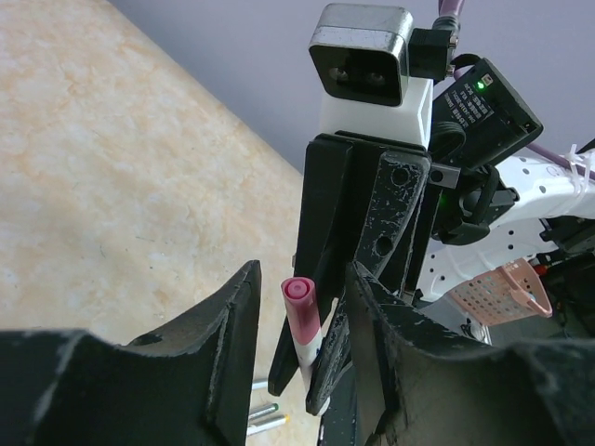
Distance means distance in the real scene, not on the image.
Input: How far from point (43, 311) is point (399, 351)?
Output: 389 mm
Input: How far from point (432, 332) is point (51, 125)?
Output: 519 mm
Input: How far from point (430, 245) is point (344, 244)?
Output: 406 mm
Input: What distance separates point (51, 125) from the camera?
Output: 445 mm
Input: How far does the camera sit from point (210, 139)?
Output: 642 mm
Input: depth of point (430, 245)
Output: 562 mm
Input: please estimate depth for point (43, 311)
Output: 343 mm
